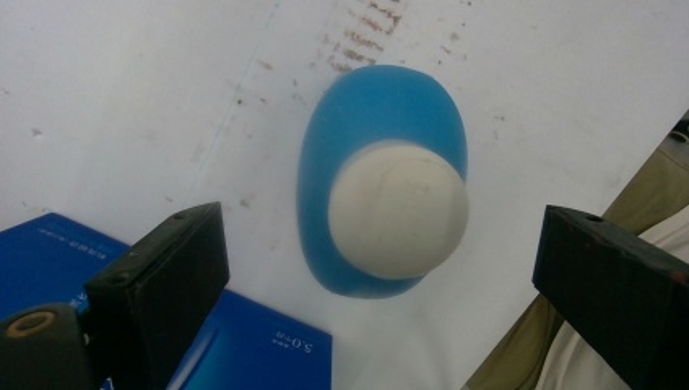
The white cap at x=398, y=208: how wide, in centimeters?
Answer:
Something like 3.0 cm.
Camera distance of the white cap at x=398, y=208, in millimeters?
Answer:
Its depth is about 70 mm.
